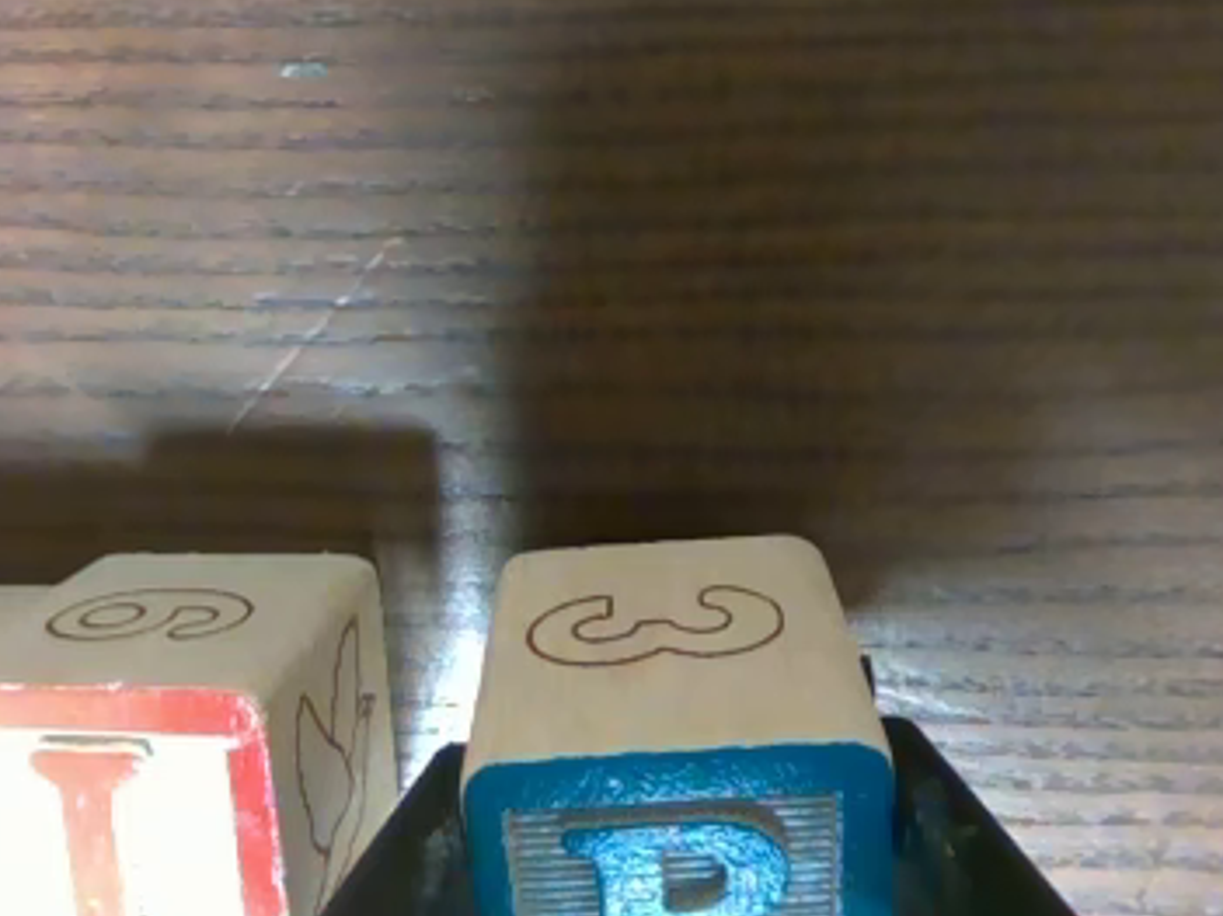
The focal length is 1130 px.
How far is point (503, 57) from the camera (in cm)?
10.3
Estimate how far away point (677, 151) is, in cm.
10.4
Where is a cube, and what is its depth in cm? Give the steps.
Pixel: (674, 767)
Edges: (465, 797), (890, 797)
Span in the image = 890 - 465 = 425 px
Actual span ≈ 2.9 cm
Distance from the camera = focal length · actual span / span in the image = 1130 · 2.9 / 425 = 7.7 cm
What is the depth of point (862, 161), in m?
0.103
